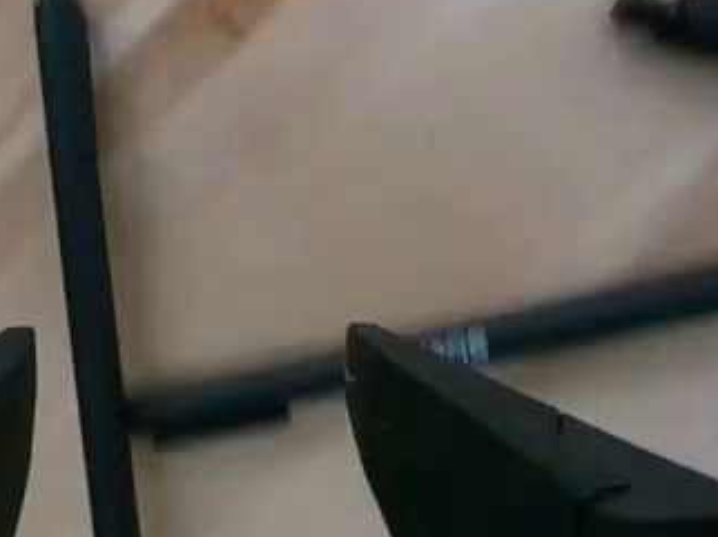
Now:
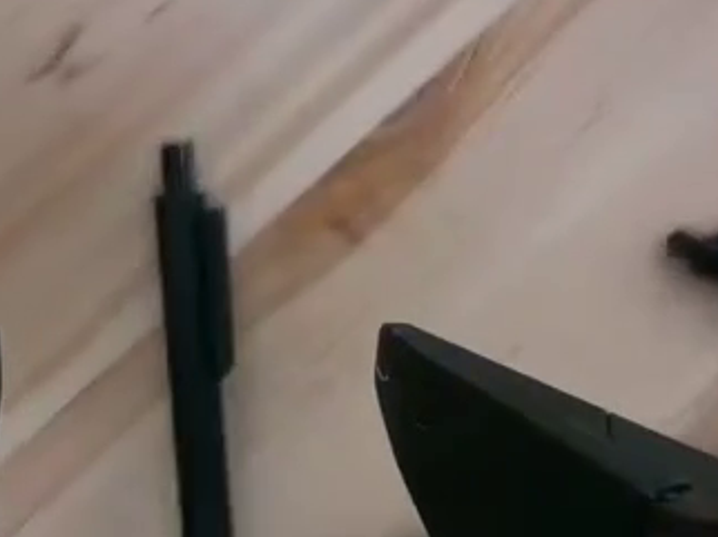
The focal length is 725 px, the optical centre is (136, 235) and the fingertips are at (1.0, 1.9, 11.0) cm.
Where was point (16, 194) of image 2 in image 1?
out of view
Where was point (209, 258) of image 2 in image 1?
[76, 91]
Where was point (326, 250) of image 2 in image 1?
[211, 49]
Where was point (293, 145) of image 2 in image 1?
out of view
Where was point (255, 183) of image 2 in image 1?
out of view
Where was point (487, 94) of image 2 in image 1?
out of view
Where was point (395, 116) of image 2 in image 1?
out of view
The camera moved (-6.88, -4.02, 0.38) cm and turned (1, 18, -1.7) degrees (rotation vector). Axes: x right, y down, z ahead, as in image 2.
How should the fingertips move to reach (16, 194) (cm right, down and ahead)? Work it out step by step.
Same point in image 1: out of view, so can't triangulate
Depth ~ 13.7 cm
Right of the camera = (x - centre x) * depth / focal length = (16 - 136) * 13.7 / 725 = -2.3 cm
Down from the camera = (y - centre y) * depth / focal length = (194 - 235) * 13.7 / 725 = -0.8 cm
From the fingertips = (right, down, depth) - fingertips = (-2.3, -0.8, 13.7) - (1.0, 1.9, 11.0) = (-3.3, -2.7, 2.7) cm
If I closed now, would that point be between the fingertips? no
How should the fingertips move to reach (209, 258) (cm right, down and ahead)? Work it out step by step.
Same point in image 1: (76, 91)
Lens distortion: small
Corrected for the turn = (76, 91) rotated by (-1, -18, 1.7) degrees = (-162, 88)
Parallax in x = -162 - 209 = -371 px
Pixels from centre = -162 - 136 = -298 px
Depth = (focal length * move right - pixels from centre * move ahead) / parallax = (725 * (-6.88) - (-298) * 0.38) / (-371) = (-4988 - (-113.24)) / (-371) = -4874.76 / (-371) = 13.1 cm
Right of the camera = (x - centre x) * depth / focal length = (209 - 136) * 13.1 / 725 = 1.3 cm
Down from the camera = (y - centre y) * depth / focal length = (258 - 235) * 13.1 / 725 = 0.4 cm
From the fingertips = (right, down, depth) - fingertips = (1.3, 0.4, 13.1) - (1.0, 1.9, 11.0) = (0.3, -1.5, 2.1) cm
If I closed now, would that point be between the fingertips? no
